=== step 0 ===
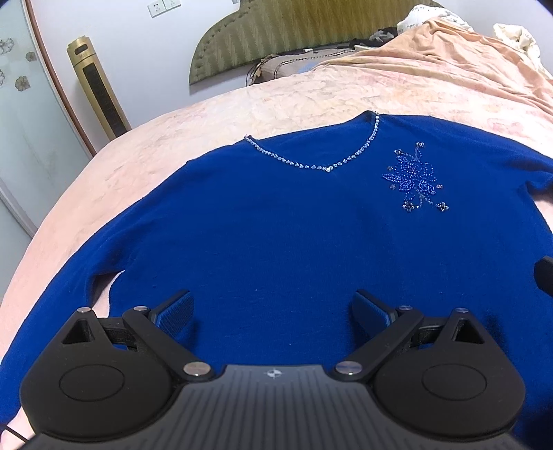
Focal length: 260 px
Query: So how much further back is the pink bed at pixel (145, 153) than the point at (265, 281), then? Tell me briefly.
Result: Around 0.285 m, I think.
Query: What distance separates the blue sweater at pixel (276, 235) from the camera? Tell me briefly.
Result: Roughly 0.187 m from the viewpoint.
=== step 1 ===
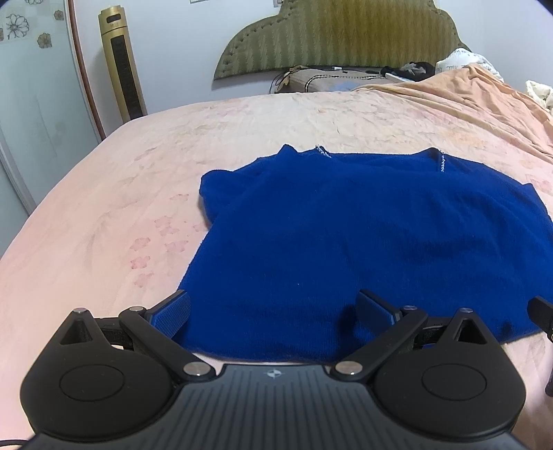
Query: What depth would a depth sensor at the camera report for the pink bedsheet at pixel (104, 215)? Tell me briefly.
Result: About 0.285 m from the camera.
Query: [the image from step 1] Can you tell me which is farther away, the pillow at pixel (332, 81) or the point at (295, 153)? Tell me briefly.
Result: the pillow at pixel (332, 81)
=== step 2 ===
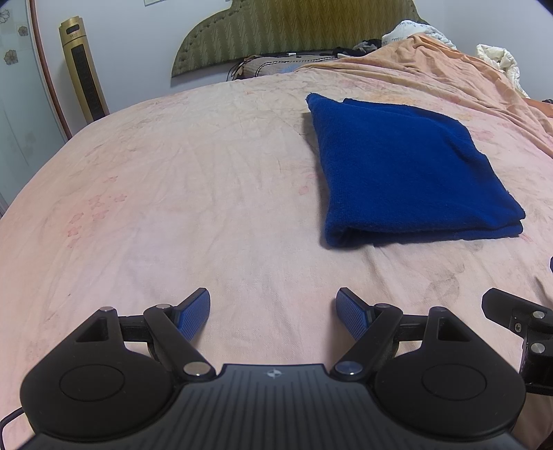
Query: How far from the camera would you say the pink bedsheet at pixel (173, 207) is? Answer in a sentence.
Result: The depth is 0.247 m.
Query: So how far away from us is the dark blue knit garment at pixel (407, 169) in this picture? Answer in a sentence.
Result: It's 0.212 m away.
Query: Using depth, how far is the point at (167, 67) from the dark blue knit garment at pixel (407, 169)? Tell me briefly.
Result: Straight line: 1.454 m.
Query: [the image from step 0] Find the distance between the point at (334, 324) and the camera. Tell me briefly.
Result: Estimated at 0.134 m.
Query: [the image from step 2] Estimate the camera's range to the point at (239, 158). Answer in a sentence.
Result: I'd estimate 0.304 m.
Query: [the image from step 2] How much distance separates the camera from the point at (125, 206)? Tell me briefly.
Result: 0.259 m.
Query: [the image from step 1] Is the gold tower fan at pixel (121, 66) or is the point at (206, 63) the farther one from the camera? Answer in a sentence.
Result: The point at (206, 63) is the farther one.
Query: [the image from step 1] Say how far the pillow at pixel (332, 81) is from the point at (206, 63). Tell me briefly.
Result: Around 0.719 m.
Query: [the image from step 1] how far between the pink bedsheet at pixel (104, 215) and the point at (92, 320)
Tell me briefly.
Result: Straight line: 0.262 m.
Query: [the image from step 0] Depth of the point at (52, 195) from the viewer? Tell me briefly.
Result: 0.891 m.
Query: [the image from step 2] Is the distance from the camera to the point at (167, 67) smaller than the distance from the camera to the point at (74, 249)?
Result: No.
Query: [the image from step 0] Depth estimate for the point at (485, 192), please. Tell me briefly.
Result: Maybe 0.155 m.
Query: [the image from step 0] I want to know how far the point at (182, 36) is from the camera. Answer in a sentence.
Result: It's 1.060 m away.
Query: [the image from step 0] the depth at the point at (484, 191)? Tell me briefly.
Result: Roughly 0.157 m.
